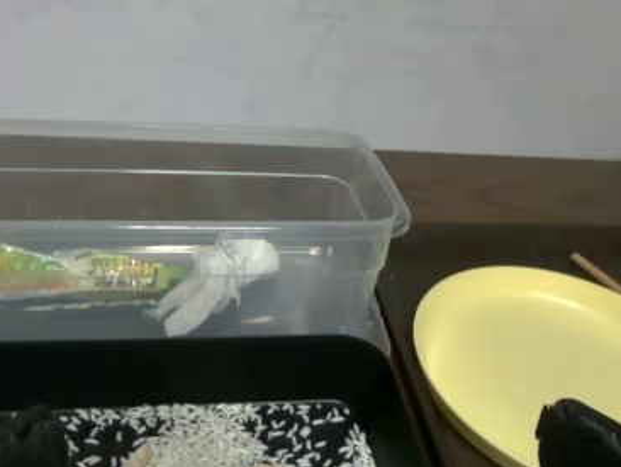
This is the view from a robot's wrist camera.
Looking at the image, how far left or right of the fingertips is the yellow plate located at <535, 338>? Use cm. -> 15 to the right
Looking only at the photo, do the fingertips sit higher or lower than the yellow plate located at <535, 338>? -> Lower.
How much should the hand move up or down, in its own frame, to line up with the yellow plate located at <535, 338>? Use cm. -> 15 down
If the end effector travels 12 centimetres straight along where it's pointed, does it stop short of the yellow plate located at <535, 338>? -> Yes.
